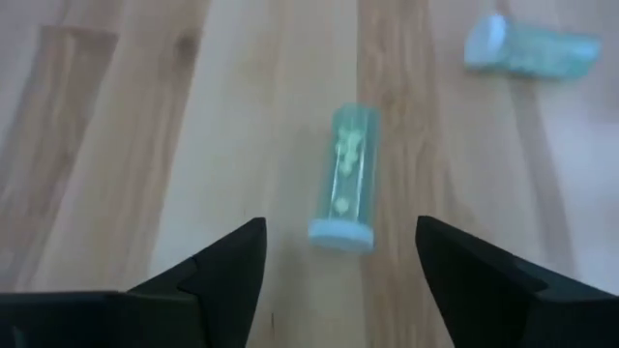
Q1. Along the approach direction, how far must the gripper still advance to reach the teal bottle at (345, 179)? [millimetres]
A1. Something like 40 millimetres.

